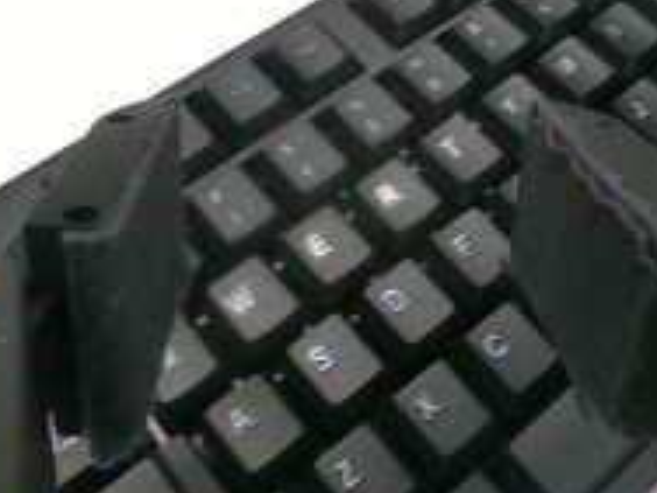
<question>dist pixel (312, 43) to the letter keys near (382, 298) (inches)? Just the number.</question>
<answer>2.6</answer>
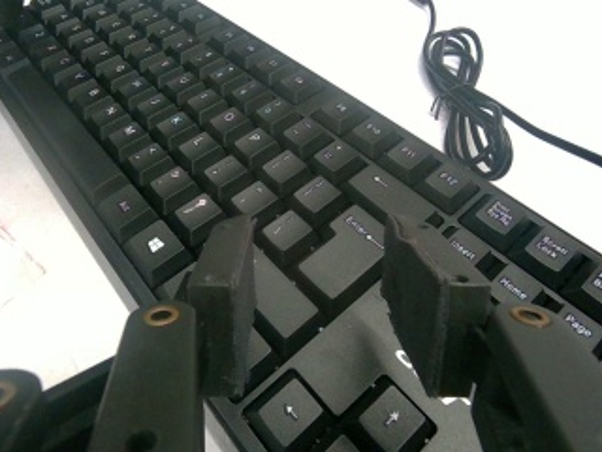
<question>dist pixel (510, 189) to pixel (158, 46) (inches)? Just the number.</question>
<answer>7.6</answer>
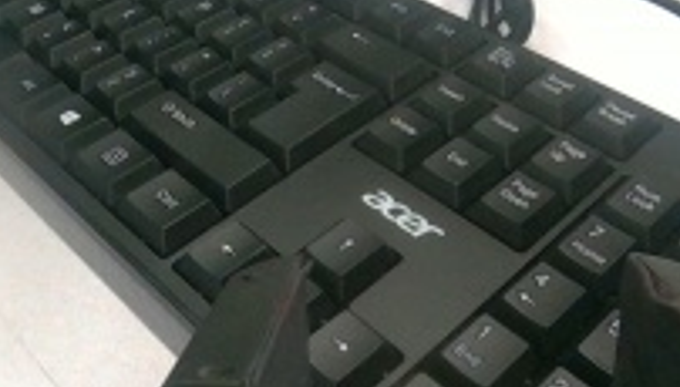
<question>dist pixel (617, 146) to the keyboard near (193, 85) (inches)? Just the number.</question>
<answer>4.6</answer>
